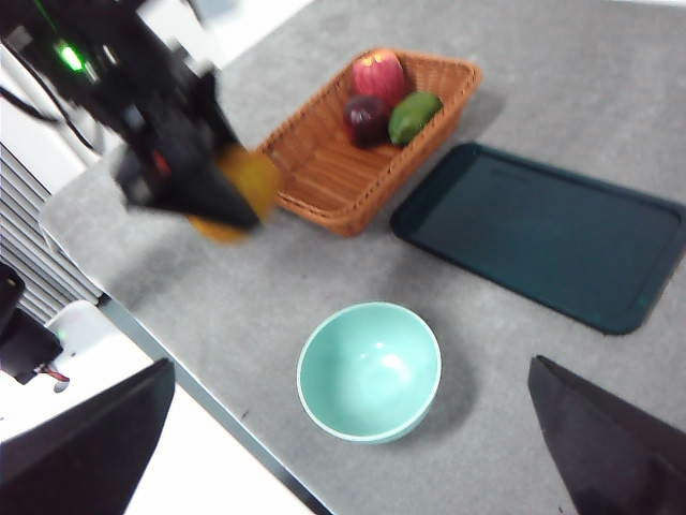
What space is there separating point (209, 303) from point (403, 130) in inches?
11.91

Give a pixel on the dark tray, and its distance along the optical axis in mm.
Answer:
(541, 234), 491 mm

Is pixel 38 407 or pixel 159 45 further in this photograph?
pixel 38 407

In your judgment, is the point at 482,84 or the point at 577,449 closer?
the point at 577,449

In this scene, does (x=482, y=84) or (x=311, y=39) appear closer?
(x=482, y=84)

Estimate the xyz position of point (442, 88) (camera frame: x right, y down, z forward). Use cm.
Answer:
(11.8, -21.8, 62.9)

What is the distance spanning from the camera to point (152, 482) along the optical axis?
0.435 m

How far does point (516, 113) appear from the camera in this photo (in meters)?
0.617

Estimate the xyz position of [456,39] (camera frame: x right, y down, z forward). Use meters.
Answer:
(0.163, -0.338, 0.757)

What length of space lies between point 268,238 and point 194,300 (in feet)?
0.369

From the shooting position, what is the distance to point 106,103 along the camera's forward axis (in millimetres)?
286

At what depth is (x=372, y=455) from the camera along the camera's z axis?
404 millimetres

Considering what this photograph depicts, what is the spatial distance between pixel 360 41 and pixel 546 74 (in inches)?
12.88

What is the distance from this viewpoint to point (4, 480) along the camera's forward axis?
0.237ft

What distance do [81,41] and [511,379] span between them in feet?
1.279

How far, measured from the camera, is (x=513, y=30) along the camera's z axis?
0.732 meters

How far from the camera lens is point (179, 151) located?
0.296 metres

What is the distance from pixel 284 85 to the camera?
80.3 cm
